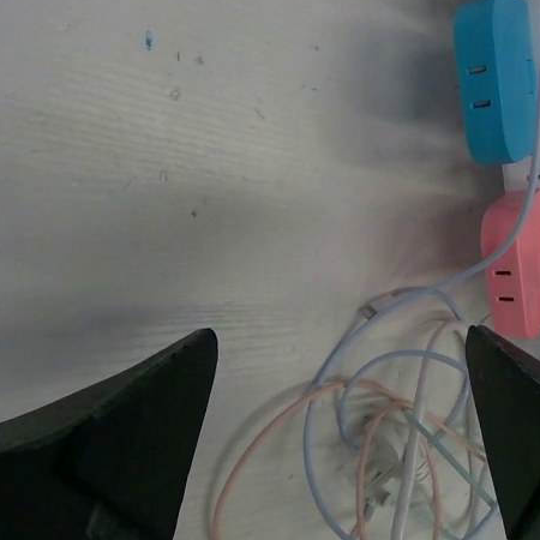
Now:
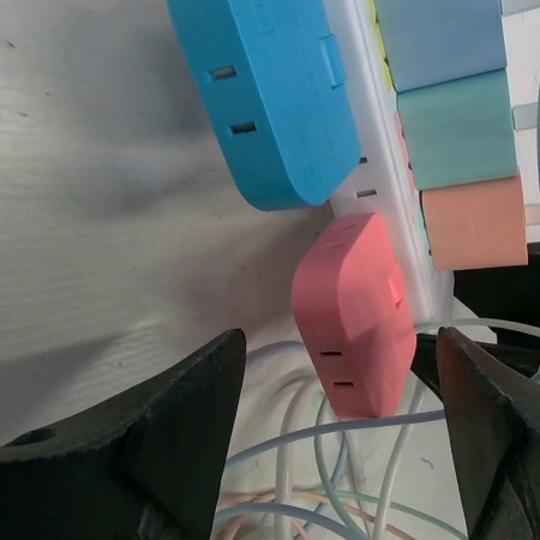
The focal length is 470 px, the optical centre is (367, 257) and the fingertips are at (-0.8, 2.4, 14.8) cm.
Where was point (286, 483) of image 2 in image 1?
[422, 398]
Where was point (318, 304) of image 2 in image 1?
[499, 236]
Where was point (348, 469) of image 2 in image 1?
[466, 411]
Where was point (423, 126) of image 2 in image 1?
out of view
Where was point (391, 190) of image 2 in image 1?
out of view
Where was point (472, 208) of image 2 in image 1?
out of view
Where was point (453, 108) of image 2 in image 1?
out of view
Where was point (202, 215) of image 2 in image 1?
[411, 178]
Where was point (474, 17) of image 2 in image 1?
out of view
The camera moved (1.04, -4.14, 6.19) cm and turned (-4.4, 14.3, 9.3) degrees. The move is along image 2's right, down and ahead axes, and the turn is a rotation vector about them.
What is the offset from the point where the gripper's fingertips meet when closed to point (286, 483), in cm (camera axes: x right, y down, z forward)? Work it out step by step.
Same point in image 1: (422, 398)
Lens distortion: small
Without the rotation = (422, 398) rotated by (4.4, -14.3, -9.3) degrees = (323, 358)
Shift in y = 358 - 483 = -125 px
Pixels from centre = 358 - 257 = 101 px
Depth = (focal length * move down - pixels from centre * move ahead) / shift = (470 * (-4.14) - 101 * 6.19) / (-125) = (-1945.8 - 625.19) / (-125) = -2570.99 / (-125) = 20.6 cm
Right of the camera = (x - centre x) * depth / focal length = (286 - 367) * 20.6 / 470 = -3.6 cm
Down from the camera = (y - centre y) * depth / focal length = (483 - 257) * 20.6 / 470 = 9.9 cm
From the fingertips = (right, down, depth) - fingertips = (-3.6, 9.9, 20.6) - (-0.8, 2.4, 14.8) = (-2.8, 7.5, 5.8) cm
Between the fingers? no
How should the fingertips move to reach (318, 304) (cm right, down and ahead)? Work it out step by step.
Same point in image 1: (499, 236)
Lens distortion: small
Without the rotation = (499, 236) rotated by (4.4, -14.3, -9.3) degrees = (372, 190)
Shift in y = 190 - 304 = -114 px
Pixels from centre = 190 - 257 = -67 px
Depth = (focal length * move down - pixels from centre * move ahead) / shift = (470 * (-4.14) - (-67) * 6.19) / (-114) = (-1945.8 - (-414.73)) / (-114) = -1531.07 / (-114) = 13.4 cm
Right of the camera = (x - centre x) * depth / focal length = (318 - 367) * 13.4 / 470 = -1.4 cm
Down from the camera = (y - centre y) * depth / focal length = (304 - 257) * 13.4 / 470 = 1.3 cm
From the fingertips = (right, down, depth) - fingertips = (-1.4, 1.3, 13.4) - (-0.8, 2.4, 14.8) = (-0.6, -1.1, -1.4) cm
Between the fingers? maybe
